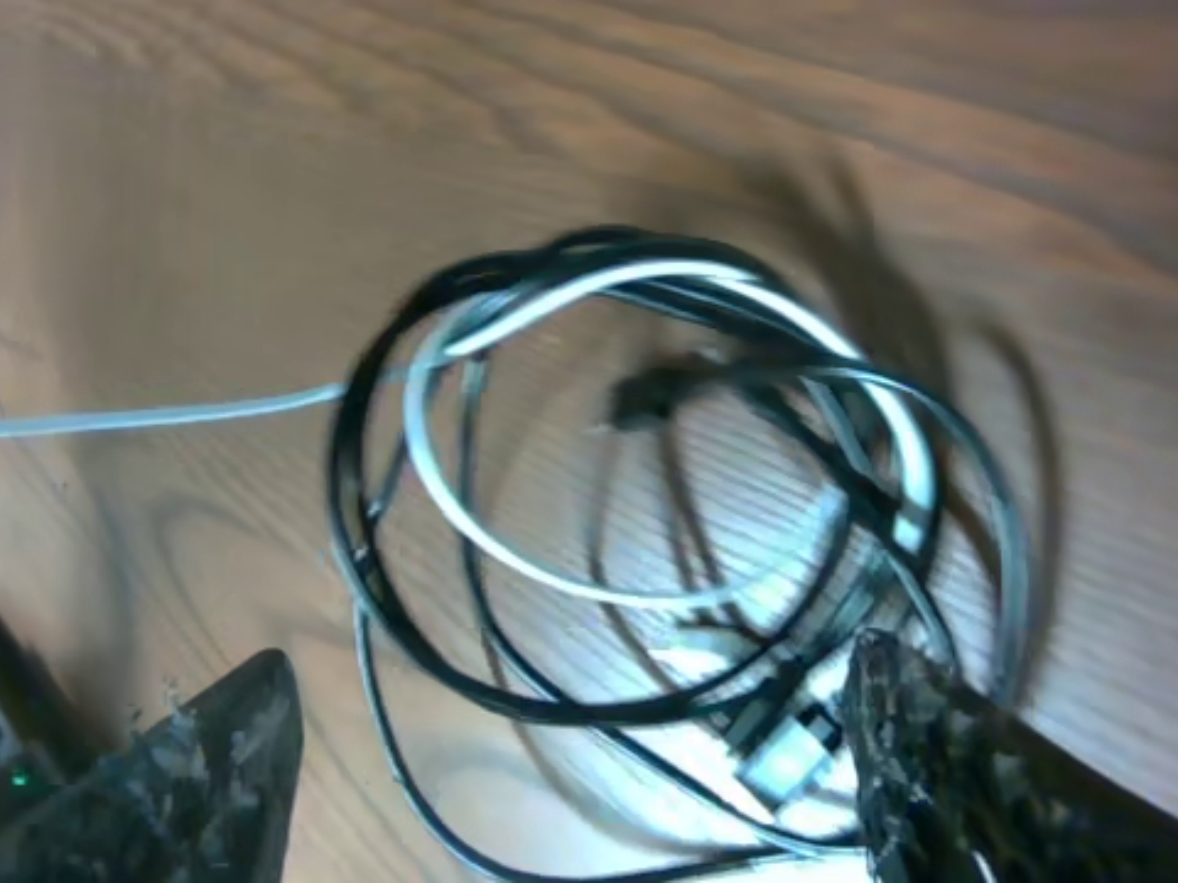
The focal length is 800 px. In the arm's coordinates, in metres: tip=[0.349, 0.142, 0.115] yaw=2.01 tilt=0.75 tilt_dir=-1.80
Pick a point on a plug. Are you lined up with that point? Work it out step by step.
Plug: pixel (781, 746)
Where the gripper would land if lowered straight down: (848, 590)
Error right in the image ≈ -0.017 m
Error up in the image ≈ -0.042 m
Image right, in the arm's axes = (cos(yaw), sin(yaw)) = (cos(2.01), sin(2.01)) = (-0.425, 0.905)
Image up, in the arm's axes = (-sin(yaw), cos(yaw)) = (-0.905, -0.425)
Move = error right * image right + error up * image up = -0.017 * (-0.425, 0.905) + (-0.042) * (-0.905, -0.425) = (0.045, 0.002) m
Target = tip + move = (0.349, 0.142) + (0.045, 0.002) = (0.394, 0.144) m
Length of the move = sqrt(0.045^2 + 0.002^2) = 0.045 m
Lined up (within 0.02 m)? 0.045 >= 0.02, so no
